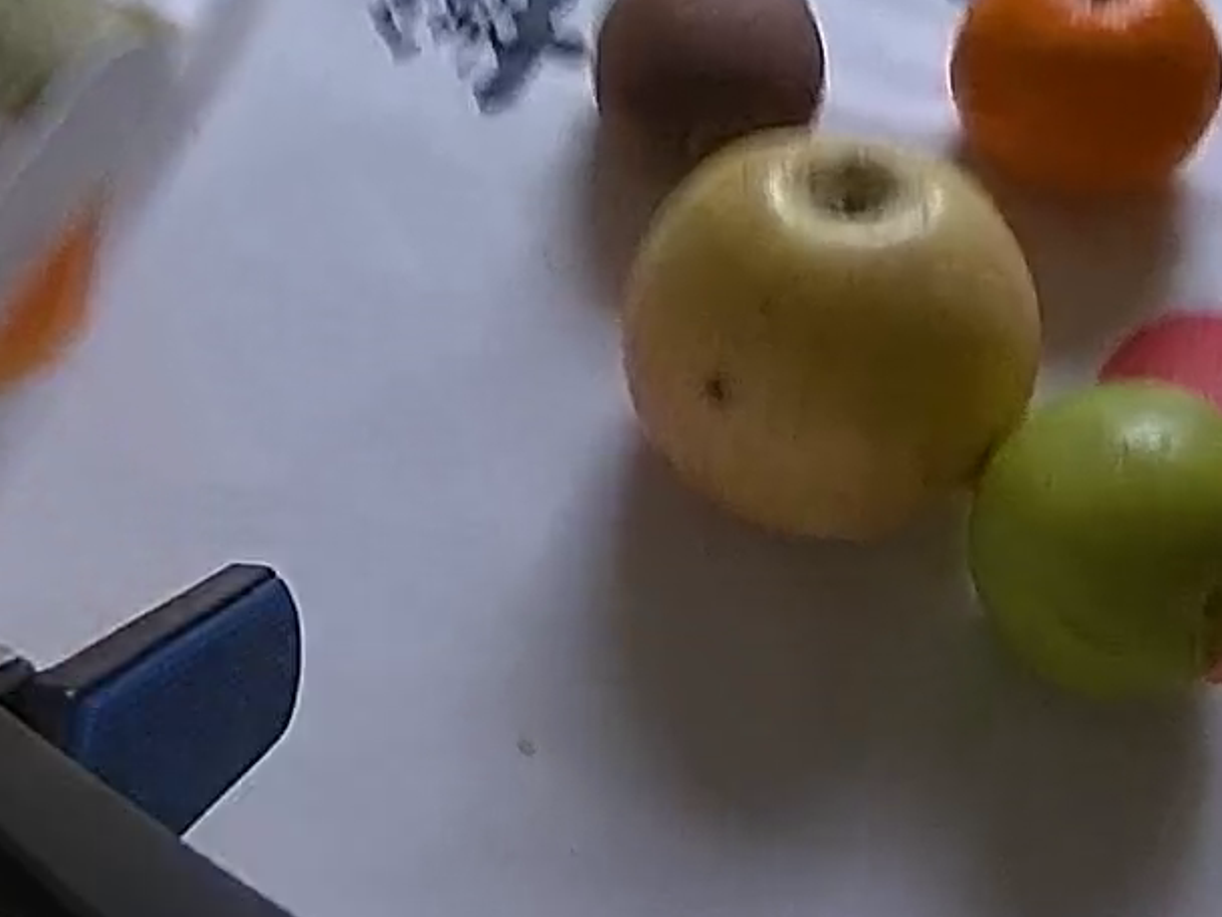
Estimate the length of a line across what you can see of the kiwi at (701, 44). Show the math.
Physical span: about 4.9 cm
Endpoints: (593, 79), (812, 10)
Span in pixels = sqrt((812 - 593)^2 + (79 - 10)^2) = 230 px
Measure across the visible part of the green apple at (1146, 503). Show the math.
Physical span: about 5.2 cm
Endpoints: (1035, 671), (1211, 406)
Span in pixels = sqrt((1211 - 1035)^2 + (671 - 406)^2) = 318 px
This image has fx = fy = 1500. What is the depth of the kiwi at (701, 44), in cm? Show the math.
Depth = focal length * physical span / span in pixels = 1500 * 4.9 / 230 = 32.0 cm
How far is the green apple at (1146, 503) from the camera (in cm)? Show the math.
Depth = focal length * physical span / span in pixels = 1500 * 5.2 / 318 = 24.5 cm
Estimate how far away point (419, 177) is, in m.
0.325
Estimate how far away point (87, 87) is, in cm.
29.2
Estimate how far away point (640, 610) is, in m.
0.264
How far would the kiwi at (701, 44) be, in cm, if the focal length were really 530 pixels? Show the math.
Depth = focal length * physical span / span in pixels = 530 * 4.9 / 230 = 11.3 cm
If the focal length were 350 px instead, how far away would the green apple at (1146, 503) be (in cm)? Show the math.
Depth = focal length * physical span / span in pixels = 350 * 5.2 / 318 = 5.7 cm
